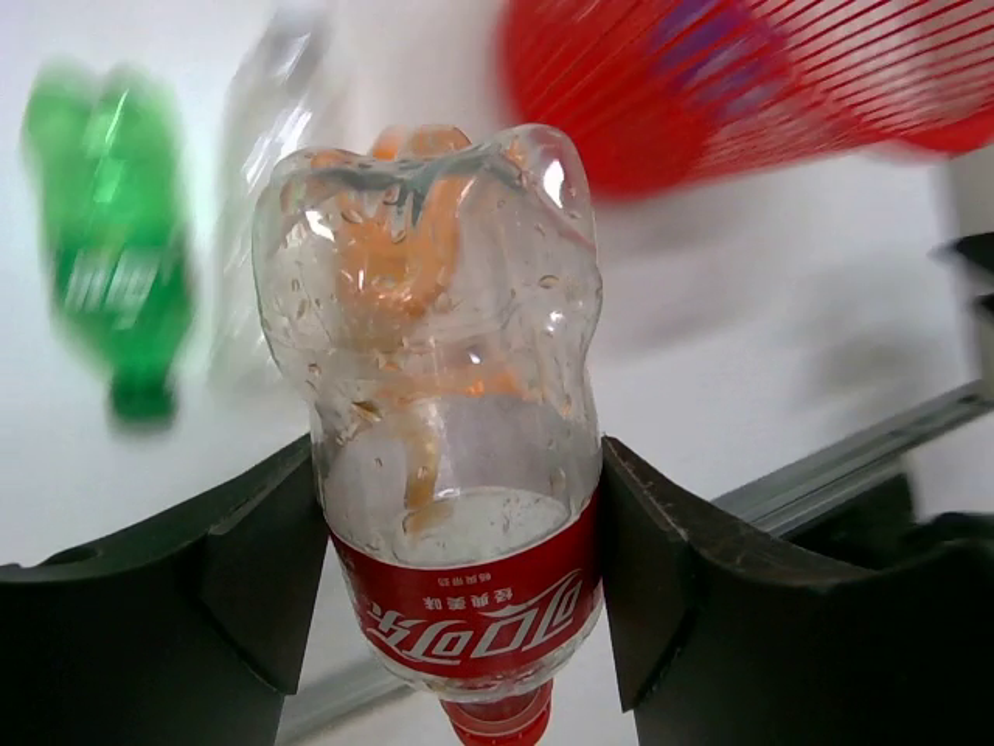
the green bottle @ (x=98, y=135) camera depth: 27.4 centimeters.
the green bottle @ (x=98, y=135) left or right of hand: Left.
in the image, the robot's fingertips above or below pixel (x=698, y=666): Above.
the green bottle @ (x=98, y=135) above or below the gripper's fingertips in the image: Above.
